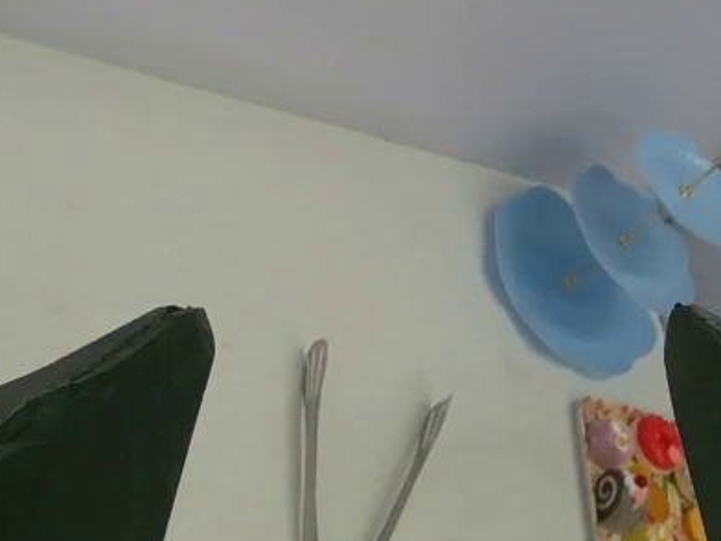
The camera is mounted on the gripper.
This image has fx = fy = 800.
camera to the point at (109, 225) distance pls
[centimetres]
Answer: Roughly 73.3 cm.
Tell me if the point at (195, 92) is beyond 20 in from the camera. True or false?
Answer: True.
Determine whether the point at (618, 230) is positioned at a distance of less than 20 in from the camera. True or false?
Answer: False.
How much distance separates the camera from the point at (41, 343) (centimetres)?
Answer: Roughly 65.1 cm.
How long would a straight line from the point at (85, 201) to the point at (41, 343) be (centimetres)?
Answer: Roughly 14.3 cm.
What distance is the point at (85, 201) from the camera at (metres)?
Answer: Roughly 0.732 m.
